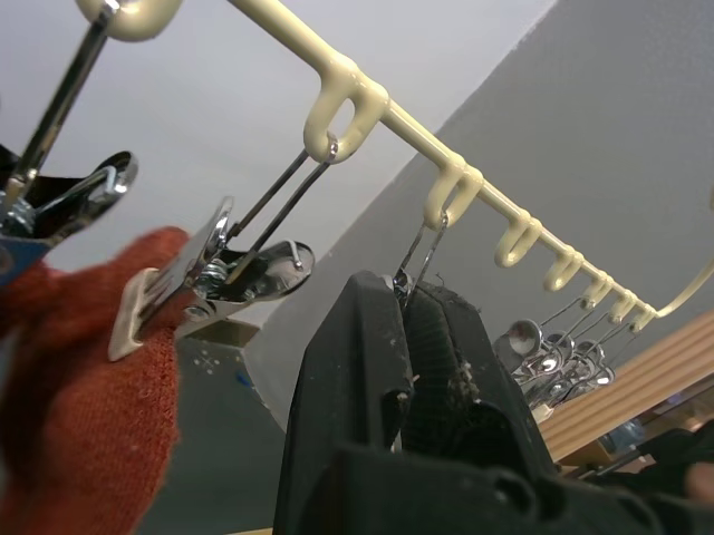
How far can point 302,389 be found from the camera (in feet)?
0.24

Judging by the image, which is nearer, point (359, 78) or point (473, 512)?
point (473, 512)

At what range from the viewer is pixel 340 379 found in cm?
6.8

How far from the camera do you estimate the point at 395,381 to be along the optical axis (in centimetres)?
6.6

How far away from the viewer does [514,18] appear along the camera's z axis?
2.932 ft

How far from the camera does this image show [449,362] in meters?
0.07

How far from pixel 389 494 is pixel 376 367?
2.2cm

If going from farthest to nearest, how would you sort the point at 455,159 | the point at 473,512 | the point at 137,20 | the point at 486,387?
the point at 455,159
the point at 137,20
the point at 486,387
the point at 473,512

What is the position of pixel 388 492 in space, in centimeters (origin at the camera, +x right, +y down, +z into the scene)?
(0.4, 2.4, 4.7)

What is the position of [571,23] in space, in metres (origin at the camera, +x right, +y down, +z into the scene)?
(0.421, -0.471, 0.844)

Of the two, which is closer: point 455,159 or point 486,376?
point 486,376

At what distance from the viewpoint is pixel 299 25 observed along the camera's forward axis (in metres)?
0.11

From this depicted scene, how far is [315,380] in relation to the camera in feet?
0.23

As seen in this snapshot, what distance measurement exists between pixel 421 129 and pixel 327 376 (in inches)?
3.63

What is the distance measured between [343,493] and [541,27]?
1.04 metres

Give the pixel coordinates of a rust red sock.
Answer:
[84,380]

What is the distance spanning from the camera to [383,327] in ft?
0.25

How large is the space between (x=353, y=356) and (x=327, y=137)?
7.8 centimetres
